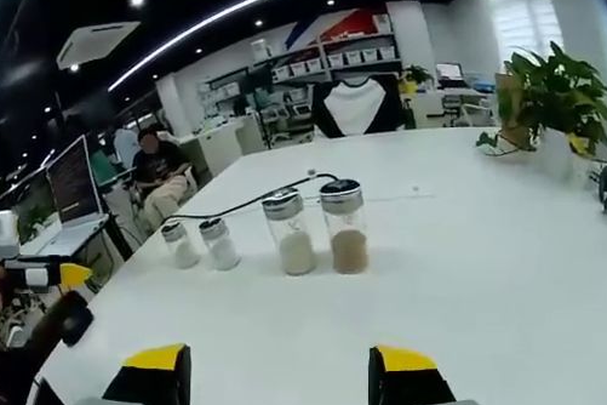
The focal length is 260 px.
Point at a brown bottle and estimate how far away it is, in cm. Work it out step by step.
Pixel: (347, 227)
Opposite edges: (327, 228), (363, 225)
Apparent size = sqrt((363 - 327)^2 + (228 - 225)^2) = 36 px
True size: about 4.8 cm
Distance = focal length * true size / apparent size = 260 * 4.8 / 36 = 34.7 cm
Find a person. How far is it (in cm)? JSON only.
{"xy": [152, 169], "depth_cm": 209.5}
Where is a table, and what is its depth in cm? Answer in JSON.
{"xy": [476, 308], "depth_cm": 22.7}
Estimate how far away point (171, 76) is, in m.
5.024
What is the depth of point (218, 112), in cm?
545.4
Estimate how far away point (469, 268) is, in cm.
27.9
